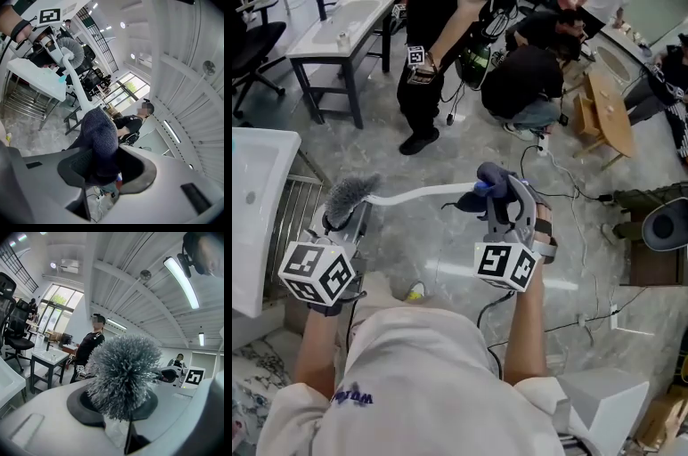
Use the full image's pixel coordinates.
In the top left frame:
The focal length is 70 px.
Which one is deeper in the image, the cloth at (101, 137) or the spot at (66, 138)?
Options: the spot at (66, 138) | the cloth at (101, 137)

the spot at (66, 138)

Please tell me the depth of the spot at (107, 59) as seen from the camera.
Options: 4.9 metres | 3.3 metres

4.9 metres

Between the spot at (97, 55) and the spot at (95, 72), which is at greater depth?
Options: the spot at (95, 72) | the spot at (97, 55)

the spot at (97, 55)

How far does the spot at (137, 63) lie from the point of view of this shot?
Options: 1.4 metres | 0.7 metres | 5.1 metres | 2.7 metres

5.1 metres

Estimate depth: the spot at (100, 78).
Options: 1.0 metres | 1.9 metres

1.9 metres

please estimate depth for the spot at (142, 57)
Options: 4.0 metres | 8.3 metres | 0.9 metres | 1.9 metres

4.0 metres

